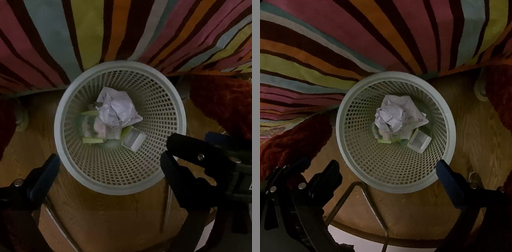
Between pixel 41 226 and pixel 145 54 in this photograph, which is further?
pixel 41 226

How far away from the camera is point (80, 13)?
0.275 ft

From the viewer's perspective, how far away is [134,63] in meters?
0.22

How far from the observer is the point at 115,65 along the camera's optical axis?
8.19 inches

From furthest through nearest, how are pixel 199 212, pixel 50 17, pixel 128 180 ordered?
pixel 128 180, pixel 50 17, pixel 199 212

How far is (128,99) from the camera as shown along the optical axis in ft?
1.09

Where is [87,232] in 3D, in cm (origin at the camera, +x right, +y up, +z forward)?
(-15.5, -48.3, 45.1)

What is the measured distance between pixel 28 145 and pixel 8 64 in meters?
0.37

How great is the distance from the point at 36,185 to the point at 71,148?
0.583ft

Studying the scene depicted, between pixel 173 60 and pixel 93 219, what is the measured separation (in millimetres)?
607

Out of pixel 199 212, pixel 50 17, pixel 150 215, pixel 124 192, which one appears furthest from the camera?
pixel 150 215

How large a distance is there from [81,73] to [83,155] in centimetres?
17.2

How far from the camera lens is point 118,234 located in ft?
1.63

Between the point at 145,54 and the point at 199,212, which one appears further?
the point at 145,54

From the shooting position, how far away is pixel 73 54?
0.15 metres

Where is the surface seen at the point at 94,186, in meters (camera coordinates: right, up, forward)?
(-0.053, -0.107, 0.219)

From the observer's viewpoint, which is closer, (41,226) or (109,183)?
(109,183)

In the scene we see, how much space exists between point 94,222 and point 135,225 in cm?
19.8

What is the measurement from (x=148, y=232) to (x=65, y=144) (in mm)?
680

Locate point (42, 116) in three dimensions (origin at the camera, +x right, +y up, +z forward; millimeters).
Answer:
(-278, 29, 391)

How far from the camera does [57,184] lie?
0.41m

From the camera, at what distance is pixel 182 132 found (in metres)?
0.27

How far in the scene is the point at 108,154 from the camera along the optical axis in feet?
1.30
